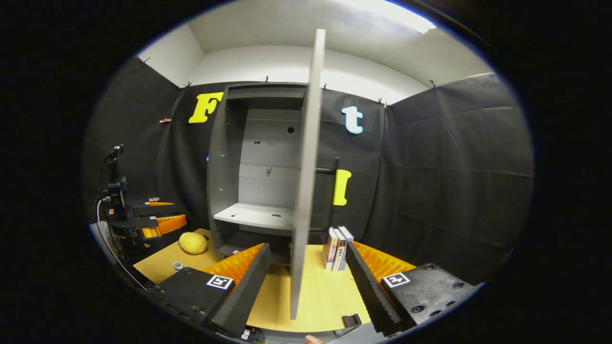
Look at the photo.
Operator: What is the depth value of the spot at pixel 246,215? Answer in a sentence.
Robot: The camera sees the spot at pixel 246,215 at a depth of 57.9 cm.
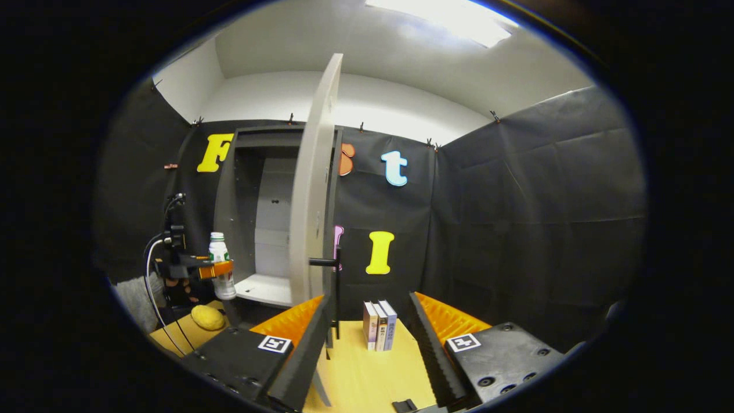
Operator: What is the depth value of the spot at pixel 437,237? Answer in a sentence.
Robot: The camera sees the spot at pixel 437,237 at a depth of 107.4 cm.
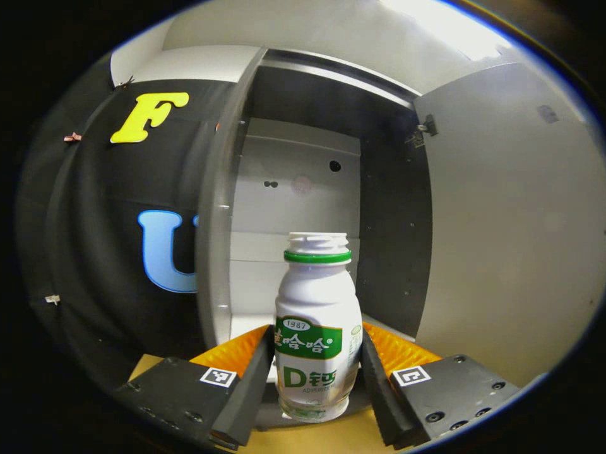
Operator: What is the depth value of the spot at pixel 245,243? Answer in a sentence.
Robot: The camera sees the spot at pixel 245,243 at a depth of 49.6 cm.
